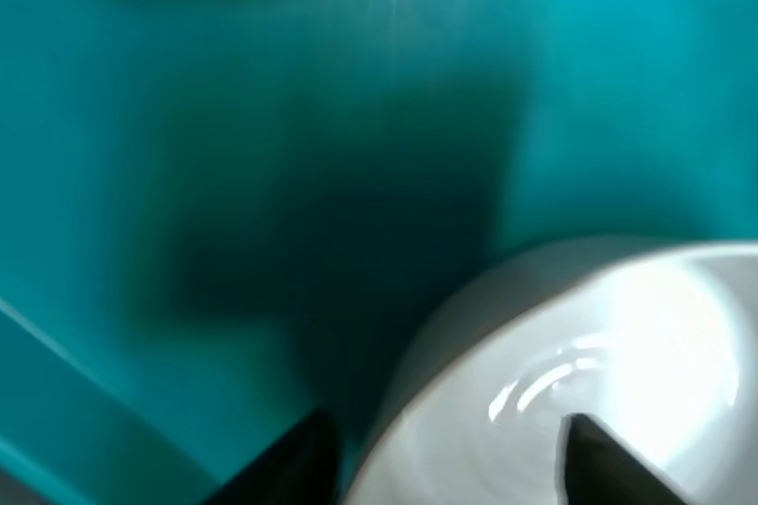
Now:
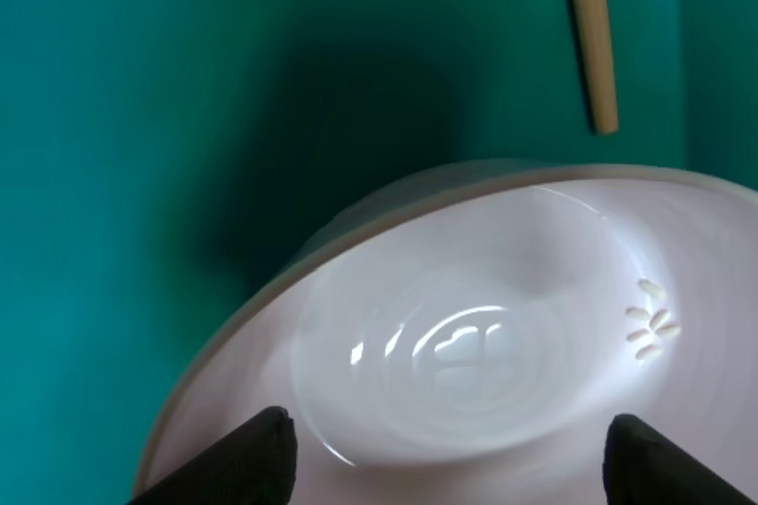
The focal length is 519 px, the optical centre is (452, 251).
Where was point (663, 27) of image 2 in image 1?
out of view
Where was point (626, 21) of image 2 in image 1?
out of view
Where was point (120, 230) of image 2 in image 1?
out of view
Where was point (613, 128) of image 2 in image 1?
out of view
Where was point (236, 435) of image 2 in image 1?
on the gripper
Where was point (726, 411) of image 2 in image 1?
out of view
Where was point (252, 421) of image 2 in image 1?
on the gripper
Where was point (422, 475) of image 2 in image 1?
out of view
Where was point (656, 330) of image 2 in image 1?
out of view
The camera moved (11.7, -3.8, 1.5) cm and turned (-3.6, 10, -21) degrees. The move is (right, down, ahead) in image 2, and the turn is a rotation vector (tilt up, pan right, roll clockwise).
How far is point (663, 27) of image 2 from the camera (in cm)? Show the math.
Match in image 1: out of view, so can't triangulate
Estimated depth ≈ 9.9 cm
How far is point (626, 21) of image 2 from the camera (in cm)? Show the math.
Match in image 1: out of view, so can't triangulate
Estimated depth ≈ 9.8 cm
